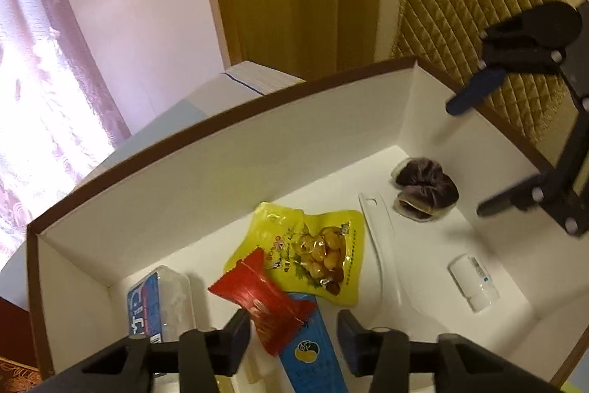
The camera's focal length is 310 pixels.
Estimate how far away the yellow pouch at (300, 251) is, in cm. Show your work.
True size ≈ 10.3 cm
Opposite edges: (240, 244), (362, 259)
Size in the image = √((362 - 240)² + (259 - 244)²) = 123 px
Distance = focal length · true size / size in the image = 310 · 10.3 / 123 = 26.0 cm
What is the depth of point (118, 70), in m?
0.762
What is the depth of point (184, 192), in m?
0.224
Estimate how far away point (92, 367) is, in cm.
7.0
